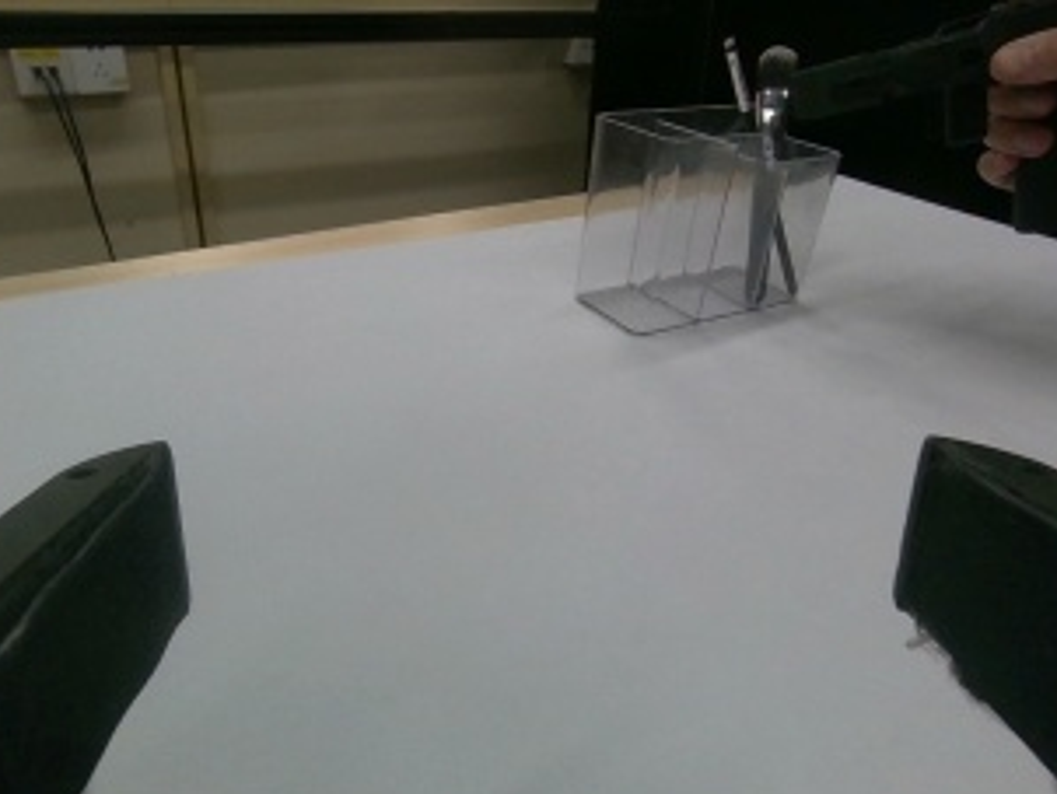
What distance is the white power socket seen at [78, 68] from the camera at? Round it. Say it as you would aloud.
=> one hundred twenty-five centimetres
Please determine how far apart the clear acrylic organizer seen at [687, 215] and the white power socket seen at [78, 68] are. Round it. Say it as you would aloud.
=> one hundred twenty-six centimetres
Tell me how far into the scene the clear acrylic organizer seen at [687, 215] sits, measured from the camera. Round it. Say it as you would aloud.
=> thirty-seven centimetres
